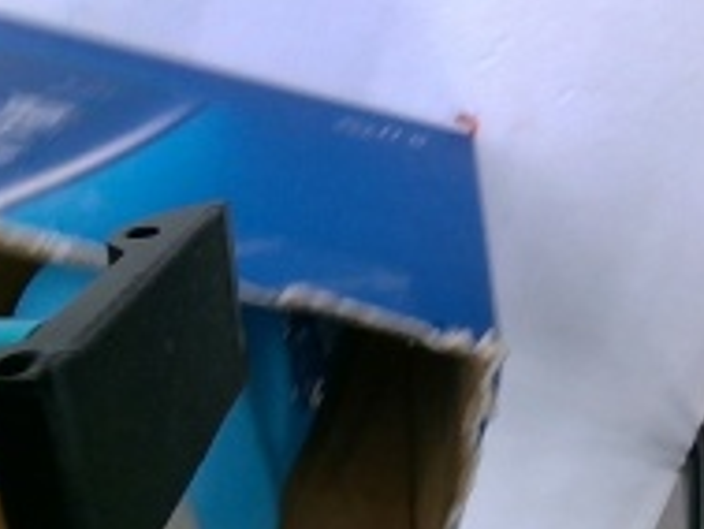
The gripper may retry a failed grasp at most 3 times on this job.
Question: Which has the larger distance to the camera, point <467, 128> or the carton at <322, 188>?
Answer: Point <467, 128>.

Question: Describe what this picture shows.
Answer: A blurry close-up shows a dark gripper part in front of a torn-open blue cardboard box on a whitish surface.

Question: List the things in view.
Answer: Blue cardboard box, dark gripper part, whitish surface

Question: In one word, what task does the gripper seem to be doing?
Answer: Unclear

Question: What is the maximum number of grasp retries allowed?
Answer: At most 3 retries are allowed.

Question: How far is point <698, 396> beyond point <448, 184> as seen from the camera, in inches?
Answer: Approx. 3.9 inches.

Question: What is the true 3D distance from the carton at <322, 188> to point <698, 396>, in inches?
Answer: Approx. 8.8 inches.

